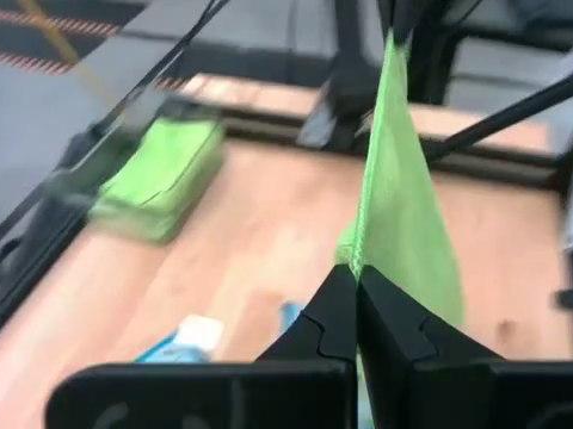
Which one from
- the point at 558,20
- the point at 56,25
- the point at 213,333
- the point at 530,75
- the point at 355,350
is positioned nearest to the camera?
the point at 355,350

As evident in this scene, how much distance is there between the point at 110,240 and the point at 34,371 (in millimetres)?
200

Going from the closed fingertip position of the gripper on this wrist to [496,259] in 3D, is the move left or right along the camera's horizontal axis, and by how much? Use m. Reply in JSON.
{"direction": "right", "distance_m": 0.284}

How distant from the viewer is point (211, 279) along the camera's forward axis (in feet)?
1.832

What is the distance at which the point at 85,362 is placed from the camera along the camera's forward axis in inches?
19.63

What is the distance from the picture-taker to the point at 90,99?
2.428 m

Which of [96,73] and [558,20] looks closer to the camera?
[558,20]

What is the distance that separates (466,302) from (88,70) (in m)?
2.828

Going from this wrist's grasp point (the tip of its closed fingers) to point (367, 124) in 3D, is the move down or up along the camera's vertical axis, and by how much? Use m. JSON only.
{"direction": "up", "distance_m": 0.173}

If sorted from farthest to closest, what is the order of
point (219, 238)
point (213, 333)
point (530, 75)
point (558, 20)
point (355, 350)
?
point (530, 75) > point (558, 20) > point (219, 238) > point (213, 333) > point (355, 350)

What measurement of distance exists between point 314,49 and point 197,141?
215.2 cm

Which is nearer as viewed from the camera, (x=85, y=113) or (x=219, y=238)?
(x=219, y=238)

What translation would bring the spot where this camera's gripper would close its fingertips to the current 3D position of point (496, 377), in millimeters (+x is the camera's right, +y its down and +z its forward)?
(0, -5, -73)

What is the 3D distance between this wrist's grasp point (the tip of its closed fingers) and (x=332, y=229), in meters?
0.489

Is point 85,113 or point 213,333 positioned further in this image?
point 85,113

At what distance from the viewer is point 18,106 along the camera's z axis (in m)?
2.436

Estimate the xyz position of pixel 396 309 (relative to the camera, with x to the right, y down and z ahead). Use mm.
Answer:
(22, 19, 76)

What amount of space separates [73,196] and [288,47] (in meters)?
2.296

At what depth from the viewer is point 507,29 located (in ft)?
2.683

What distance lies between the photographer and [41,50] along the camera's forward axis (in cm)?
284.6

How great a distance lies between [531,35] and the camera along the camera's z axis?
0.792 meters

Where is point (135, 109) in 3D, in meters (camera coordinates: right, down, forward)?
(-0.286, -0.202, 0.763)

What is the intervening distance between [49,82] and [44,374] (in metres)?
2.614

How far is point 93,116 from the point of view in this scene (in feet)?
7.620

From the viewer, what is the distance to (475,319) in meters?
0.481

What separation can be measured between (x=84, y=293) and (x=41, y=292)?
0.206ft

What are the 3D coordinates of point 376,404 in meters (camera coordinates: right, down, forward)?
(0.019, 0.040, 0.080)
